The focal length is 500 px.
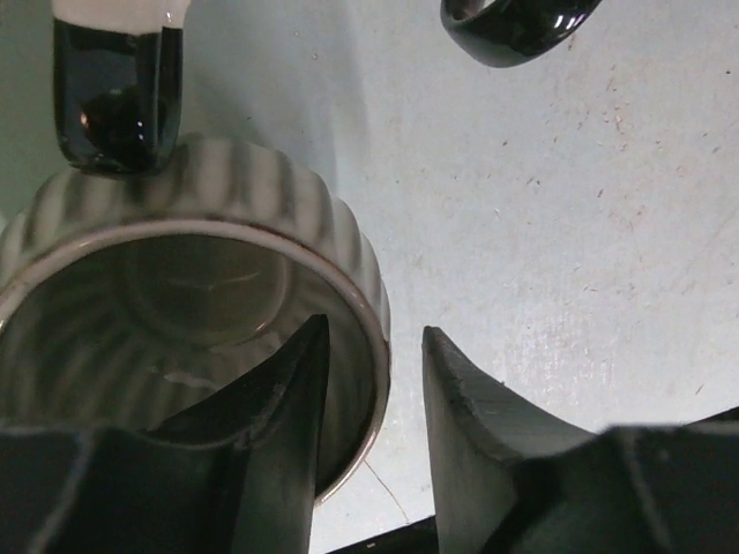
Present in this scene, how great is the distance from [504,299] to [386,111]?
0.096 m

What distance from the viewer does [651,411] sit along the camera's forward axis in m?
0.276

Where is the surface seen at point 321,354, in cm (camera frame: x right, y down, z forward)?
(-1.3, 2.1, 13.2)

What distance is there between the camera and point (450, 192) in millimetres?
187

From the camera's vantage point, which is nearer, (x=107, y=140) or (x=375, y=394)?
(x=107, y=140)

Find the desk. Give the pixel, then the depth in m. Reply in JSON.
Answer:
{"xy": [639, 230], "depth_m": 0.220}

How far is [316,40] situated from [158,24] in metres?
0.091

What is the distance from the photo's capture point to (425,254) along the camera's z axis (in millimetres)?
195

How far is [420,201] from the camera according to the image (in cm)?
18.6

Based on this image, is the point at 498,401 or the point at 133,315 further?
the point at 133,315

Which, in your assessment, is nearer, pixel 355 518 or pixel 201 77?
pixel 201 77

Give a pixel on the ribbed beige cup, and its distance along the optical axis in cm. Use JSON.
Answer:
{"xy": [178, 221], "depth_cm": 9.0}

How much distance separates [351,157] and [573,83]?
0.089 m

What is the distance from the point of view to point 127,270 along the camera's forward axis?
0.163 m

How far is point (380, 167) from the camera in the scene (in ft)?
0.579

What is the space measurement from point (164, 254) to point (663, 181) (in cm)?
20.5

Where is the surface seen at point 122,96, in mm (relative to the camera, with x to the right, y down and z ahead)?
(-36, -27, 74)

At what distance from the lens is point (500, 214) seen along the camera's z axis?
7.76 inches

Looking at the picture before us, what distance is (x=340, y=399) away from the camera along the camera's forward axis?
5.08 inches
